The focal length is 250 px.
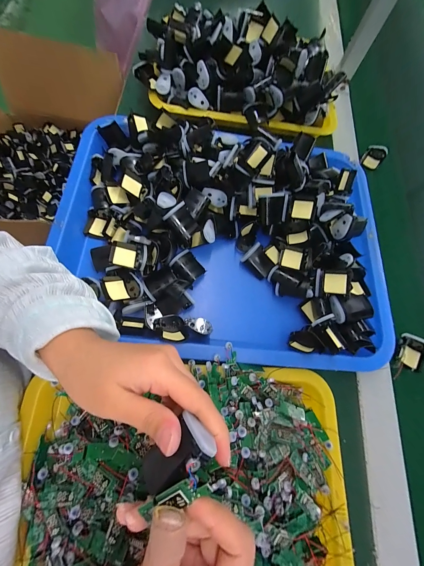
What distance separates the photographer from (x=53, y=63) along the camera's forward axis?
78.4cm

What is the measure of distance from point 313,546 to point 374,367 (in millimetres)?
189

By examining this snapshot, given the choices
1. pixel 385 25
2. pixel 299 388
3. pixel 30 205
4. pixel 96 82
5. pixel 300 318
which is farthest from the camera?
pixel 96 82

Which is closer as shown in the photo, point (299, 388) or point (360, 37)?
point (299, 388)

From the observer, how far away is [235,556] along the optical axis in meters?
0.13

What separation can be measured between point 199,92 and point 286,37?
19.7cm

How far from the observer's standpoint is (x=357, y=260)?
34.6 cm

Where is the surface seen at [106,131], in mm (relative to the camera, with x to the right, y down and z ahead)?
(-150, -215, 350)

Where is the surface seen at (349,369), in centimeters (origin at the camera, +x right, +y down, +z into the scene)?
(16.2, 10.1, 28.9)

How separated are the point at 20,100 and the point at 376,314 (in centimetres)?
134.1

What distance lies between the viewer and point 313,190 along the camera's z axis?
0.34 m

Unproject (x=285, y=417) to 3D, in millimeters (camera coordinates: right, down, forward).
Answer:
(81, 148, 270)

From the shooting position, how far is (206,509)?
0.13 m

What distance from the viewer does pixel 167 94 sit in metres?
0.41

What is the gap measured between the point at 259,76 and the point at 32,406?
1.832 ft

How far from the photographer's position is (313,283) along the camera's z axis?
0.32m

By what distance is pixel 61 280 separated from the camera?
0.24m

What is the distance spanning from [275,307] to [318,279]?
2.65 inches

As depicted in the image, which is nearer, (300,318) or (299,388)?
(299,388)

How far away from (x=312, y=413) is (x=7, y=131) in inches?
46.41

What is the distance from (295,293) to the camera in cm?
32.5

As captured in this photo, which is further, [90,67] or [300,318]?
[90,67]

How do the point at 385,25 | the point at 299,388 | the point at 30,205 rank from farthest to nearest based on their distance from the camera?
the point at 30,205
the point at 385,25
the point at 299,388
